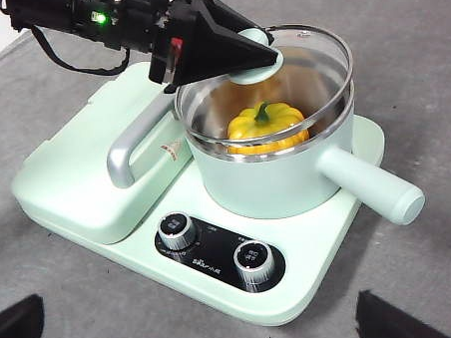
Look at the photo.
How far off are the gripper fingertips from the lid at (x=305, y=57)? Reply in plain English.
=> That's about 35.7 cm.
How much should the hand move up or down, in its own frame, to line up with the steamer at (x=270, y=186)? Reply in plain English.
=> Go 5.8 cm down.
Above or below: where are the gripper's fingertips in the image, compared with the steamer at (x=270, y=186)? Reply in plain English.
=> In the image, the gripper's fingertips are below the steamer at (x=270, y=186).
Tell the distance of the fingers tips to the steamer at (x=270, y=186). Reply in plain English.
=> My estimate: 27.6 cm.
